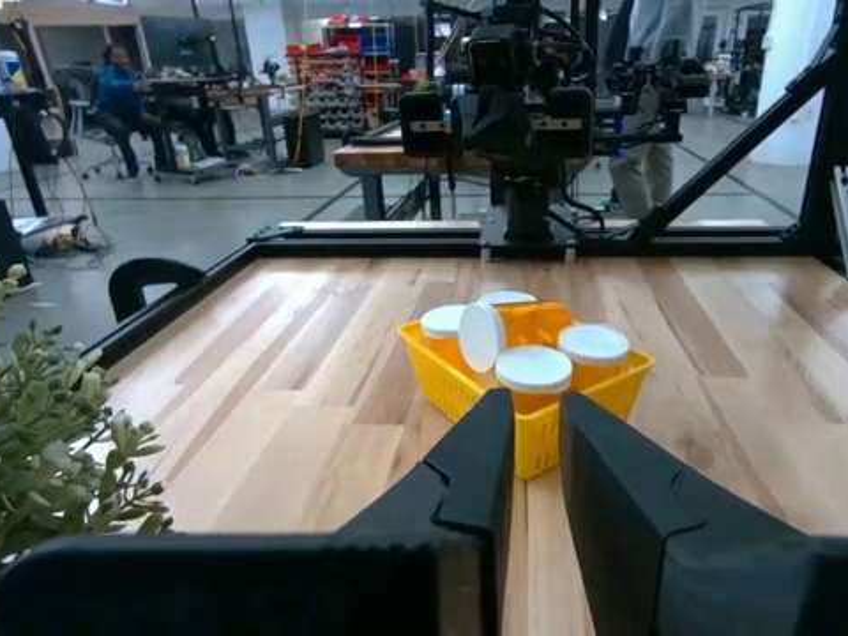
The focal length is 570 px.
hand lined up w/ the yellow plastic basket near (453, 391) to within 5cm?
No
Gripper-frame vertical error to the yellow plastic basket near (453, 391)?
Down: 11.2cm
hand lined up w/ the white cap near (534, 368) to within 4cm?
No
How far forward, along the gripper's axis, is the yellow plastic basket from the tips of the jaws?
Approximately 23.6cm
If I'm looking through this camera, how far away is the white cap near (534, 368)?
Approximately 33.6cm
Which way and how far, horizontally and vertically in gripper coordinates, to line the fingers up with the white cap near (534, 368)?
Right: 1.5cm / down: 8.4cm
